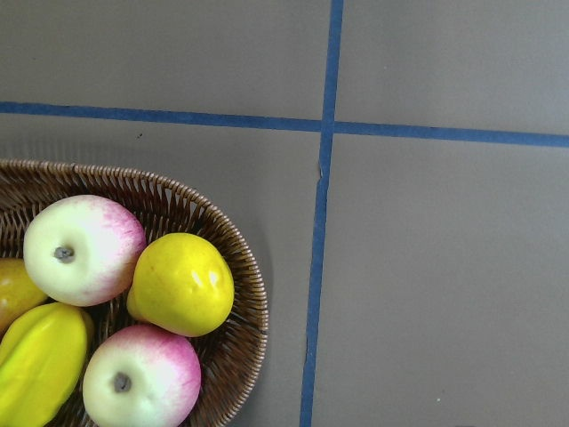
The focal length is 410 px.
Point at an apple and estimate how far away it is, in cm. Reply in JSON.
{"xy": [143, 374], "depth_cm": 27.9}
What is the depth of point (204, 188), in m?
0.35
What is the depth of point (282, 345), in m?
0.35
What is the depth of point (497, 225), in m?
0.34
